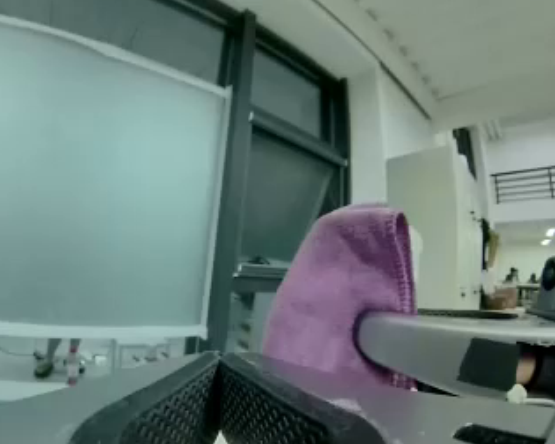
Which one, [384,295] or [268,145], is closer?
[384,295]

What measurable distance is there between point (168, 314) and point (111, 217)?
48.5cm

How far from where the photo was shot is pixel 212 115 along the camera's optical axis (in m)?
1.265

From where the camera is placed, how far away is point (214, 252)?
1.164 metres

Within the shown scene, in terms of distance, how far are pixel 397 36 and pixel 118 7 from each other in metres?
1.938

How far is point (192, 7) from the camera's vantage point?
1240mm

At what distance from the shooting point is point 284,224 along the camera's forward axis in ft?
5.118

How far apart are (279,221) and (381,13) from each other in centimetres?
164.8

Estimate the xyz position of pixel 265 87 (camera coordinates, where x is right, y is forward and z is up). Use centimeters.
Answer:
(-5.2, 162.8, 86.9)

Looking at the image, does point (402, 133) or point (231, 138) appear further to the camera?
point (402, 133)

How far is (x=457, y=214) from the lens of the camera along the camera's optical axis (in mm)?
1368

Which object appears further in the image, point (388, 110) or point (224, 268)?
point (388, 110)

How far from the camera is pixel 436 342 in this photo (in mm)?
113

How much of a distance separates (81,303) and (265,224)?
3.209ft

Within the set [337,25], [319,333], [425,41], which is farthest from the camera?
[425,41]

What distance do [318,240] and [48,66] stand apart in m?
1.250

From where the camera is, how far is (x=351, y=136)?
6.337ft

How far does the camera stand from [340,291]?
155mm

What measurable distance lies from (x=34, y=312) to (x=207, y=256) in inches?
30.23

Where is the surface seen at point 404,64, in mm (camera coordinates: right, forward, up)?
(1125, 2066, 1306)

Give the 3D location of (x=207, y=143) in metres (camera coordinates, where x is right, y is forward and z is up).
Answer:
(-0.332, 1.234, 0.386)

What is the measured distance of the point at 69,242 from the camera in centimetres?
78.2

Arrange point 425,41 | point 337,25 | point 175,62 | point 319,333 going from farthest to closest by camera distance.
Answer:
point 425,41, point 337,25, point 175,62, point 319,333
